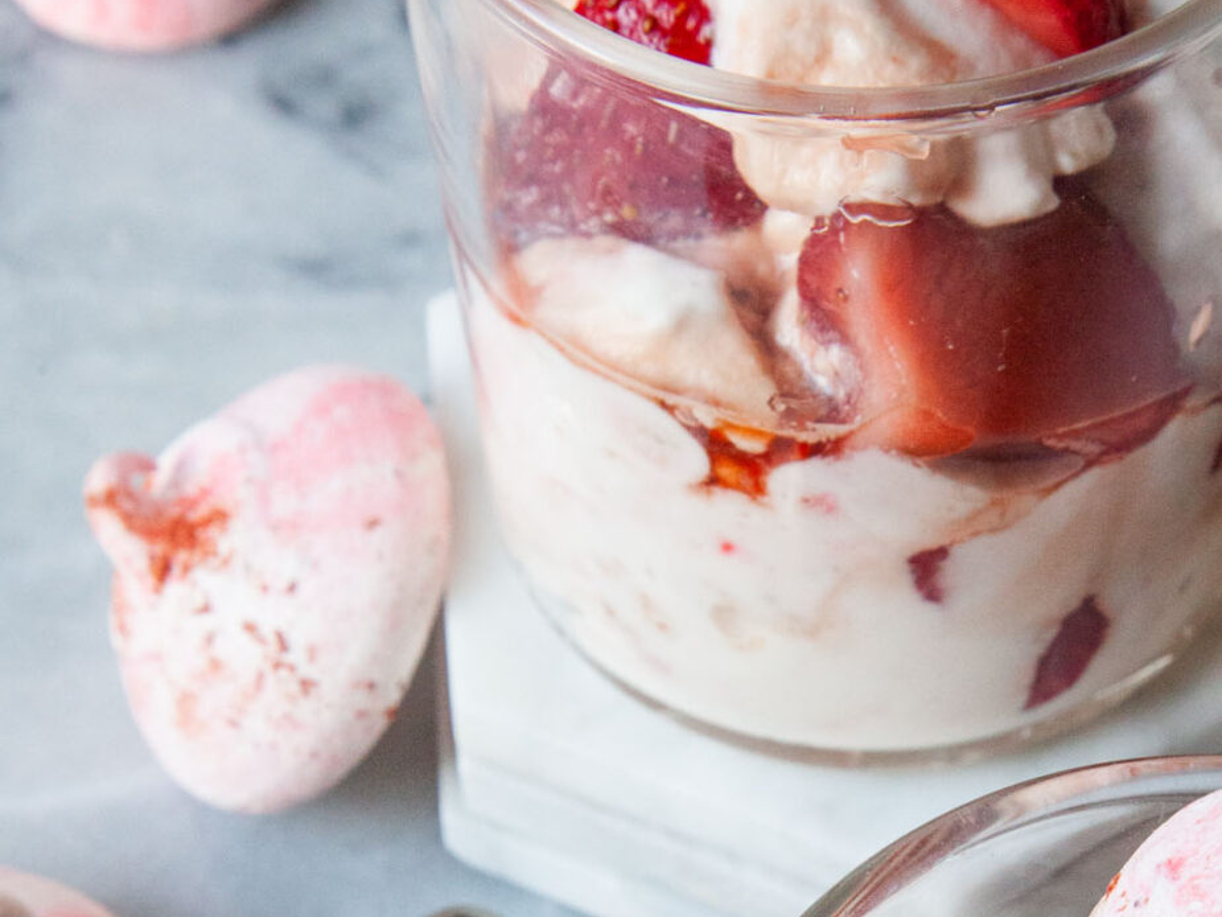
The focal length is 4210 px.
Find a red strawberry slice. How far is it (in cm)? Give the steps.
Pixel: (996, 332)
Edge pixels: (798, 280), (1188, 383)
Apparent size = √((1188 - 798)² + (383 - 280)²) = 403 px
Physical size ≈ 3.5 cm
Distance from the camera = focal length · physical size / apparent size = 4210 · 3.5 / 403 = 36.6 cm
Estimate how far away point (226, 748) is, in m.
0.435
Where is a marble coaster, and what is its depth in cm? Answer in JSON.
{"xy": [777, 814], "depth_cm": 42.0}
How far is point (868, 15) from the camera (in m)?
0.368
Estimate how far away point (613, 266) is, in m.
0.376
